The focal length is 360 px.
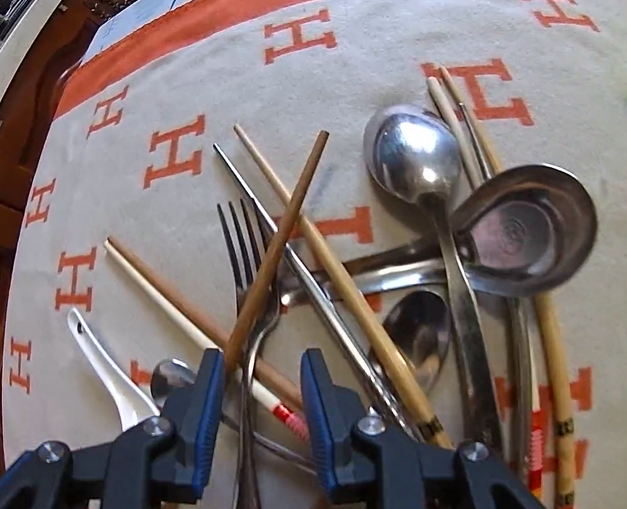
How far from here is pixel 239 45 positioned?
209 millimetres

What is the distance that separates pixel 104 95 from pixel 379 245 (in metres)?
0.282

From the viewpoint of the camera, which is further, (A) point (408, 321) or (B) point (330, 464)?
(A) point (408, 321)

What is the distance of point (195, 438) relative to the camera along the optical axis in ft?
0.235

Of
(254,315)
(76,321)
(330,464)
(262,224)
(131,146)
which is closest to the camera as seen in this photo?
(330,464)

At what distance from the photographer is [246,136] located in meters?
0.176

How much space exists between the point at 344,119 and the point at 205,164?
8.1cm

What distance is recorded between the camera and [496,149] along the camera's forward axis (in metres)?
0.136

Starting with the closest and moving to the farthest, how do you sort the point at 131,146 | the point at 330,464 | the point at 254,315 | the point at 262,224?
the point at 330,464 < the point at 254,315 < the point at 262,224 < the point at 131,146

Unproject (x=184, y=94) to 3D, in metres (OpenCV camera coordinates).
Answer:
(-0.084, -0.111, 0.212)

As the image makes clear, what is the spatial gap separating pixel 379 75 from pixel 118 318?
0.648ft

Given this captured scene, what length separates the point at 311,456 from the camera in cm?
12.5

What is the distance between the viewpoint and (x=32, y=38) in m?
0.295

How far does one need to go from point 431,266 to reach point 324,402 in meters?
0.068

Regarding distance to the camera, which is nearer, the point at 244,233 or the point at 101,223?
the point at 244,233

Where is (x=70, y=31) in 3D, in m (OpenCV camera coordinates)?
(-0.359, -0.358, 0.369)

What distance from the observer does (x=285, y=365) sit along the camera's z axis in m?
0.142

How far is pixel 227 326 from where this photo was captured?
15.5 cm

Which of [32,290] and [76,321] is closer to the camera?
[76,321]

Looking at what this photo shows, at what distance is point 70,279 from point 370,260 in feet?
0.665

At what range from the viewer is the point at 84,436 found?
0.544 feet

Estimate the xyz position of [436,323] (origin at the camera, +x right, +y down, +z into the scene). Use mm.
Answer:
(46, 25, 124)

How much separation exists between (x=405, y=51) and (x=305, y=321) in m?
0.150
